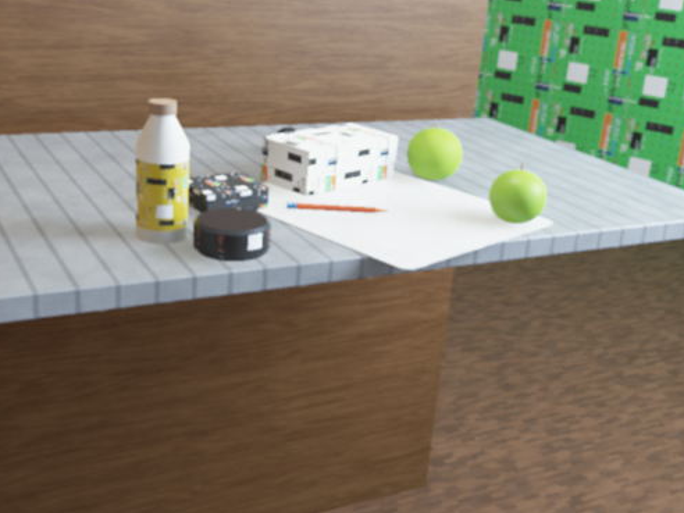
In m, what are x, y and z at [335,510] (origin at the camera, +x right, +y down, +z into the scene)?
(-0.014, 0.575, 2.105)

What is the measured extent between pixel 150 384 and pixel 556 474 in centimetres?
109.0

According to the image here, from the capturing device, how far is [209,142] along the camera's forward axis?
1.488 meters

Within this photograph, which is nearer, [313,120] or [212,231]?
[212,231]

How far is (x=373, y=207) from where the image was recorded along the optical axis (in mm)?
1190

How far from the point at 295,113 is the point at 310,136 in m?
0.439

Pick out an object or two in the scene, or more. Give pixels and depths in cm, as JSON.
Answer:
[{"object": "bottle", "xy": [161, 177], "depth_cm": 100.9}, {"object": "can", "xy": [231, 234], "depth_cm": 98.8}, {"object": "box", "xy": [327, 159], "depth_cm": 124.8}]

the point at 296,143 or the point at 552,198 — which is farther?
the point at 552,198

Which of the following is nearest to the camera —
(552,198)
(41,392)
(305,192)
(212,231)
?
(212,231)

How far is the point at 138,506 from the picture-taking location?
1857 mm

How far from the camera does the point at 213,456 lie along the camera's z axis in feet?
6.237

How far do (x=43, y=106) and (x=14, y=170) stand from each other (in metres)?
0.280

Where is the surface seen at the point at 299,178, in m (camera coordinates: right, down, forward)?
(-0.056, -0.104, 1.243)

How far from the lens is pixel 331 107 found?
1.754m

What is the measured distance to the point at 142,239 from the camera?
1.039 m

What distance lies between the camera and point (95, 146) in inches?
55.44

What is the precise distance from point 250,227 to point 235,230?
0.78 inches

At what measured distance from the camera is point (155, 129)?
3.284 ft
